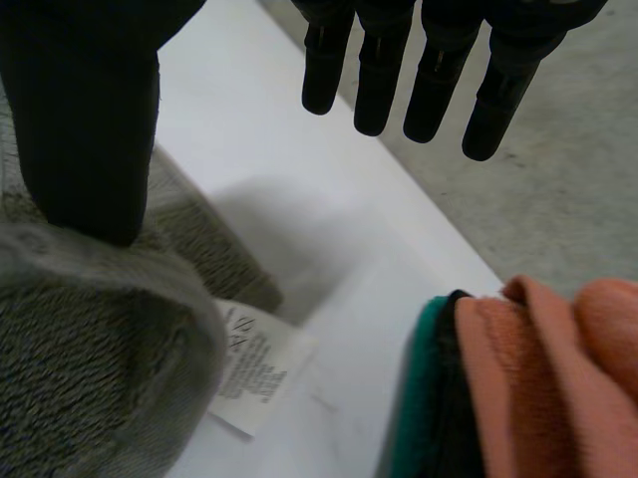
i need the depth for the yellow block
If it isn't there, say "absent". absent
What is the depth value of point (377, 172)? 0.445 m
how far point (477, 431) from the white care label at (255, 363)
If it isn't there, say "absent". 0.107 m
